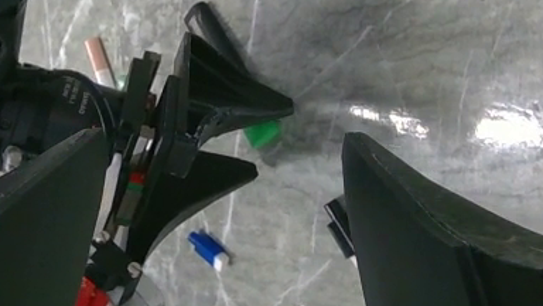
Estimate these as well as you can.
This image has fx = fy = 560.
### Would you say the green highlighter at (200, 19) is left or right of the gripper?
left

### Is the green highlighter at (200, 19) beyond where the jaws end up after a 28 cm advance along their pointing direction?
no

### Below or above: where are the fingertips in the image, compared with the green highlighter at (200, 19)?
below

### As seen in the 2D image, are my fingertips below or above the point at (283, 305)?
above

